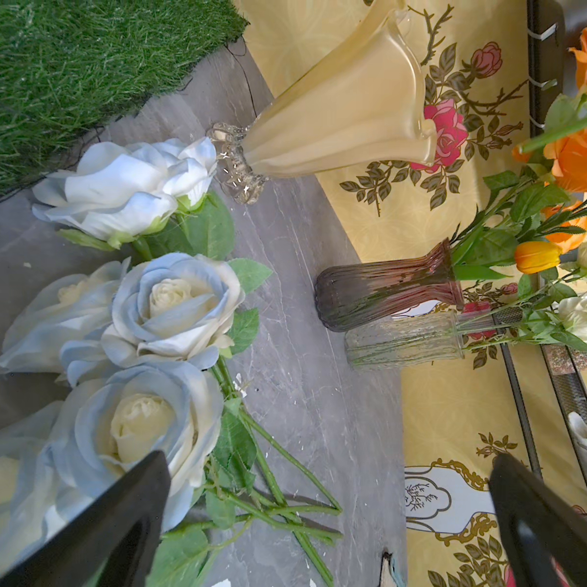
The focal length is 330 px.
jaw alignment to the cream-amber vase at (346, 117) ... right 2.0 cm, then up 8.1 cm
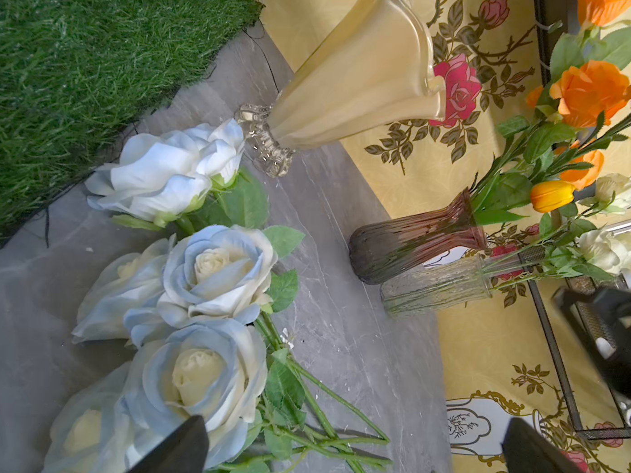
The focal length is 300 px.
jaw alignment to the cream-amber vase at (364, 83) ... right 1.4 cm, then up 10.1 cm
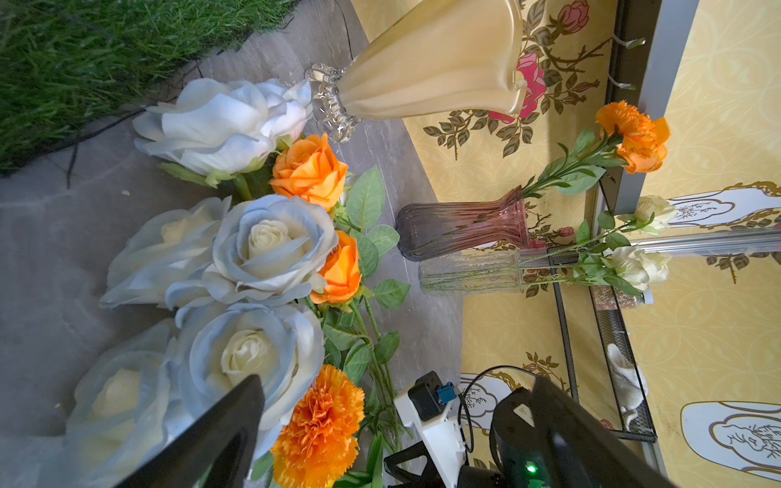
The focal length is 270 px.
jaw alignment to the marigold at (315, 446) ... left 5.6 cm, then down 12.8 cm
